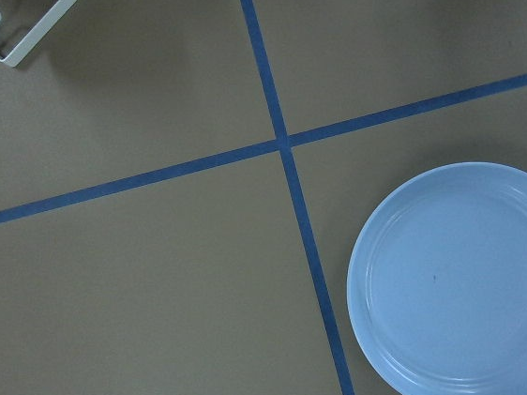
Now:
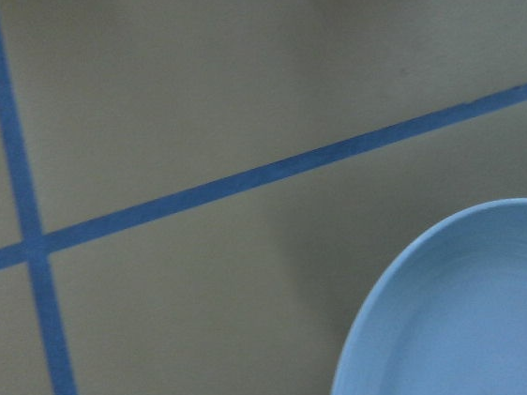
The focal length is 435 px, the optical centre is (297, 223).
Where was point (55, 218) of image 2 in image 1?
[295, 124]
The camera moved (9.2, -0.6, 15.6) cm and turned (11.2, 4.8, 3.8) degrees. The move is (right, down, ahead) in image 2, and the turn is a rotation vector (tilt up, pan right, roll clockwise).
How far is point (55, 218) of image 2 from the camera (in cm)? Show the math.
Same point in image 1: (295, 124)
Lens distortion: small
With the camera's turn undone = (295, 124) rotated by (-11.2, -4.8, -3.8) degrees = (255, 212)
Parallax in x = 255 − 55 = 200 px
Pixels from centre = 255 − 297 = -42 px
Depth = (focal length × move right − pixels from centre × move ahead) / parallax = (435 × 9.2 − (-42) × 15.6) / 200 = (4002 − (-655.2)) / 200 = 4657.2 / 200 = 23.3 cm
